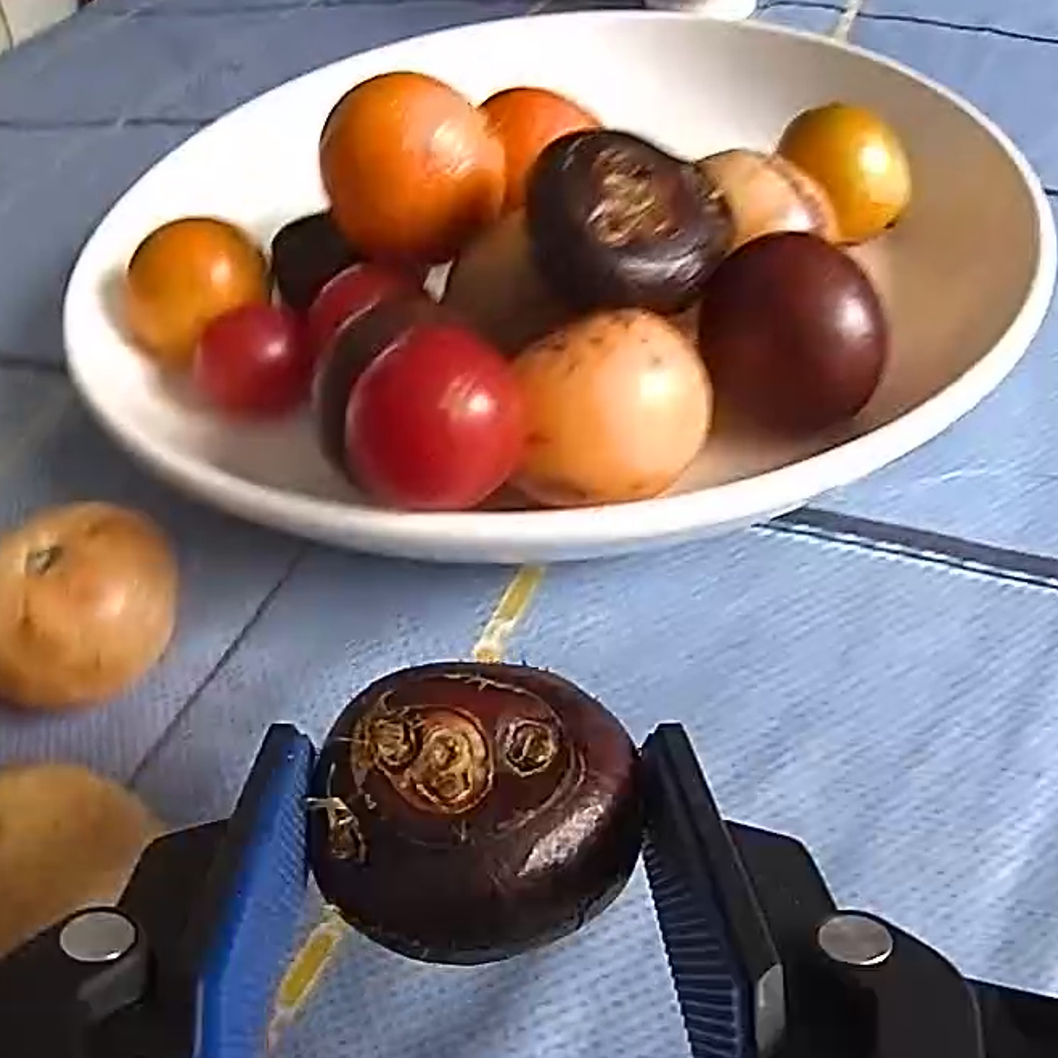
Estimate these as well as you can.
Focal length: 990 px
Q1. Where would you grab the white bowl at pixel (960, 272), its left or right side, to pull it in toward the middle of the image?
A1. Left

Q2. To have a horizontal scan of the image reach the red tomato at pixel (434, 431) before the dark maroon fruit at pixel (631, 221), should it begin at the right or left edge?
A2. Left

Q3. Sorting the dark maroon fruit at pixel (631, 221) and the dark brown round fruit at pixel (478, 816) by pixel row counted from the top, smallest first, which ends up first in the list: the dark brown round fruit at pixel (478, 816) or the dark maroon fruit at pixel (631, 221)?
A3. The dark maroon fruit

